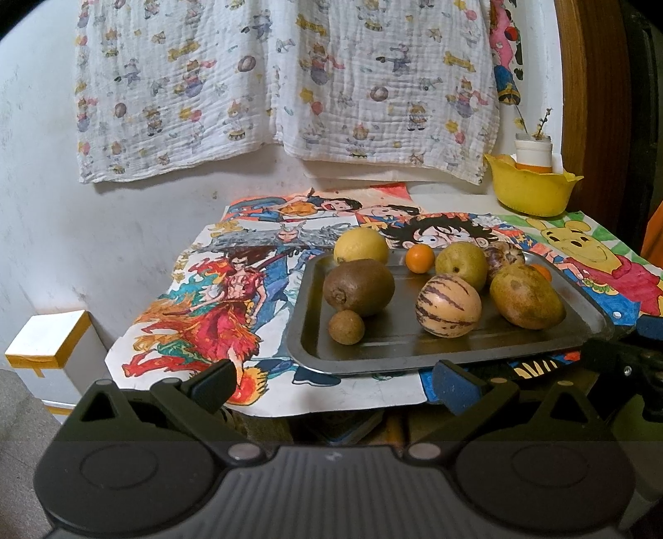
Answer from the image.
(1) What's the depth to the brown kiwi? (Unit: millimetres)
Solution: Looks like 248 millimeters.
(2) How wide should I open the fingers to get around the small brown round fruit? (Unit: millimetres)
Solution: Roughly 28 millimeters.
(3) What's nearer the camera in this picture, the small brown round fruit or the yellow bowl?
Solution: The small brown round fruit is in front.
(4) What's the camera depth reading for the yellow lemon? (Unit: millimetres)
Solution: It's roughly 312 millimeters from the lens.
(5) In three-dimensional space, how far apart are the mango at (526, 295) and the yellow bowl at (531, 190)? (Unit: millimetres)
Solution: Just about 381 millimeters.
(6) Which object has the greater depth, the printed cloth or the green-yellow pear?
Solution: Probably the printed cloth.
